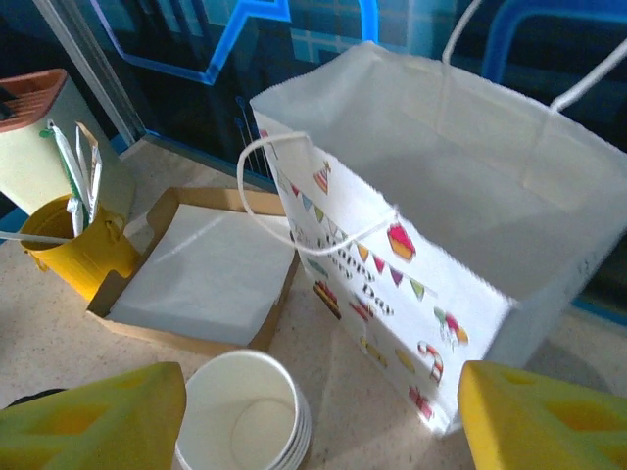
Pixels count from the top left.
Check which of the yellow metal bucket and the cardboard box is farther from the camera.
cardboard box
